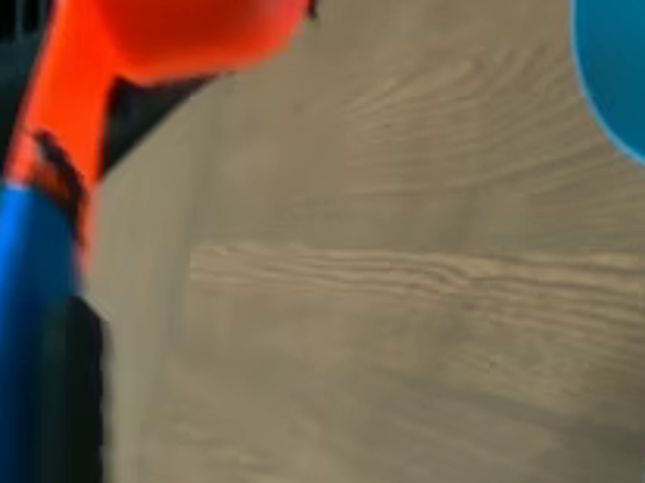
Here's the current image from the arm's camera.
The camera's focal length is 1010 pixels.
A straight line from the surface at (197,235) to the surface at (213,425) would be two hundred thirty-eight millimetres long.
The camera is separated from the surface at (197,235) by one thousand twenty-eight millimetres.
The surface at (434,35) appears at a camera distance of six hundred sixty-six millimetres.
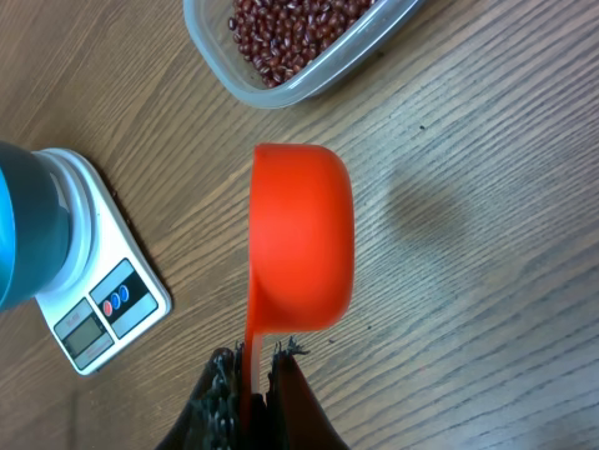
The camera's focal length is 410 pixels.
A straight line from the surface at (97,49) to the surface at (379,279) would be three hundred forty-three millimetres long.
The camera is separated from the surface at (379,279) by two hundred eighty-seven millimetres.
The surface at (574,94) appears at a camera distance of two hundred thirty-seven millimetres.
